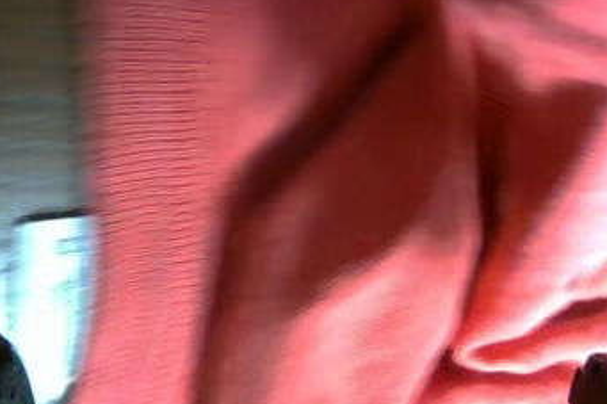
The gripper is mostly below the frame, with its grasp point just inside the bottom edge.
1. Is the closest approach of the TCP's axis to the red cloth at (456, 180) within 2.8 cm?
No.
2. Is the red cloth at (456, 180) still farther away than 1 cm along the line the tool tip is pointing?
Yes.
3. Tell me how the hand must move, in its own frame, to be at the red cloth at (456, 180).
2.9 cm right; 2.7 cm up; 2.3 cm forward.
